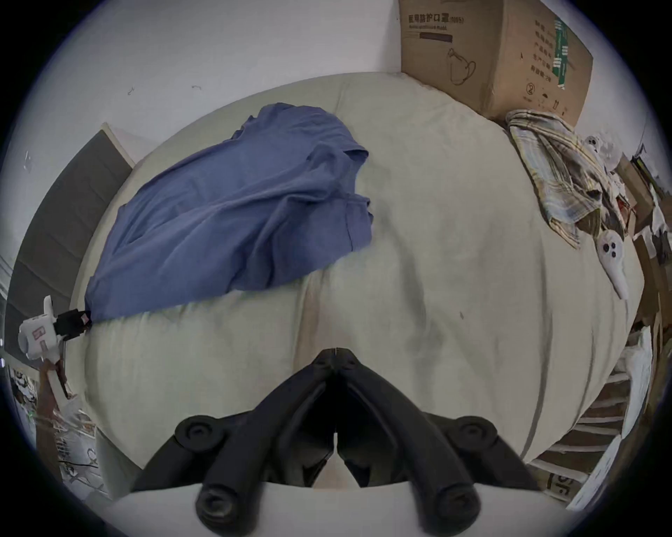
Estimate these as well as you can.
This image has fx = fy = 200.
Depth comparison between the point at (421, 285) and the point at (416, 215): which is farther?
point at (416, 215)

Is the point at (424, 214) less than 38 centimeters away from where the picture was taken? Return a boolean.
true

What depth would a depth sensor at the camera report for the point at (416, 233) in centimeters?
17.3

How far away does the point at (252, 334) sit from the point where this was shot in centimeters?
15.2

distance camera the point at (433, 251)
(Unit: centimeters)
16.3

